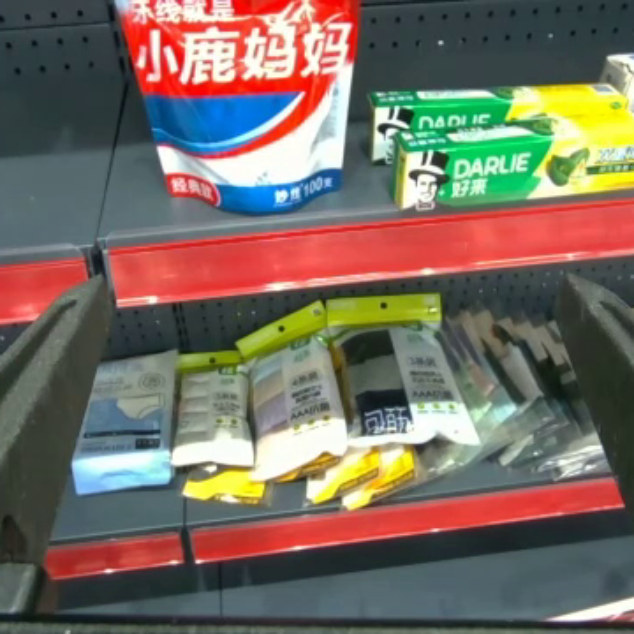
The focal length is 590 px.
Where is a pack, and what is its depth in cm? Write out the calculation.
Location: (242, 62)
Edges: (145, 106), (347, 106)
Apparent size = 347 − 145 = 202 px
Actual size ≈ 13.0 cm
Distance from the camera = focal length × actual size ÷ apparent size = 590 × 13.0 ÷ 202 = 38.0 cm
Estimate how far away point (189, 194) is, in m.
0.420
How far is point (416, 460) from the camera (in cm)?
67.9
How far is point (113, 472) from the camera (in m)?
0.703
